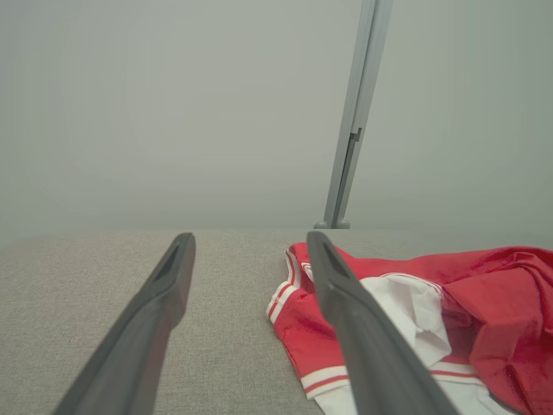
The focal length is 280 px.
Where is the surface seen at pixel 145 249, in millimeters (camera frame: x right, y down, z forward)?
(-194, 62, 403)

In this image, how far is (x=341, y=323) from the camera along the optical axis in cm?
7.6

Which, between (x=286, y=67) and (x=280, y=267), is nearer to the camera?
(x=280, y=267)

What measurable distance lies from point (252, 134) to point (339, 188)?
0.293 metres

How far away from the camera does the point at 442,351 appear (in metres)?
0.255

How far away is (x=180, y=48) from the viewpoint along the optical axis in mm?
604

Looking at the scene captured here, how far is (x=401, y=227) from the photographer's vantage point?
0.904 meters

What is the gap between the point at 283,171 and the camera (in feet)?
2.484

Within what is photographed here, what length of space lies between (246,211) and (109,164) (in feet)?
1.203

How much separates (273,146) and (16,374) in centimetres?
63.2

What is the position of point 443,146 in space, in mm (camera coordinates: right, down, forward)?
(459, -168, 806)

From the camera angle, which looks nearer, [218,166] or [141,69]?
[141,69]

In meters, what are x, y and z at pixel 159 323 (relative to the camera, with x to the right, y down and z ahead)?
(-0.029, 0.029, 0.067)

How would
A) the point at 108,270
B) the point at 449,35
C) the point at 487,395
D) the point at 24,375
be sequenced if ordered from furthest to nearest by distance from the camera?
the point at 449,35, the point at 108,270, the point at 487,395, the point at 24,375

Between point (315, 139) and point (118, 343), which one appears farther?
point (315, 139)

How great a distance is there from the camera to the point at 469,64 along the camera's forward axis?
72.5cm

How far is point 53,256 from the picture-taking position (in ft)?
1.209

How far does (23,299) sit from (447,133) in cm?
94.8

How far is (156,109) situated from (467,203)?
92.6 centimetres

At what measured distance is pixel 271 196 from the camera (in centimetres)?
78.0

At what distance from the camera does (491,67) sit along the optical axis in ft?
2.409

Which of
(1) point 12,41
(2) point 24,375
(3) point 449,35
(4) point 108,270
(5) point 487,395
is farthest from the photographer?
(3) point 449,35

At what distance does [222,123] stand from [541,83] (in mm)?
847
